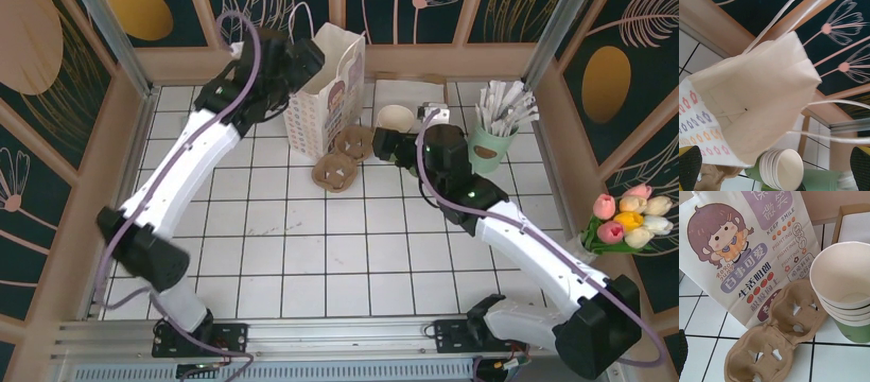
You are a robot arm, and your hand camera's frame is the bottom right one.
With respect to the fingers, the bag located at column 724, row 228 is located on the left.
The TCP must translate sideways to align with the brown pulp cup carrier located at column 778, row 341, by 1.1 cm left.
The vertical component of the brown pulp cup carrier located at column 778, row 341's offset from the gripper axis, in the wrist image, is 19.7 cm down.
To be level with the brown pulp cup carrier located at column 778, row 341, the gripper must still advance 18.5 cm.
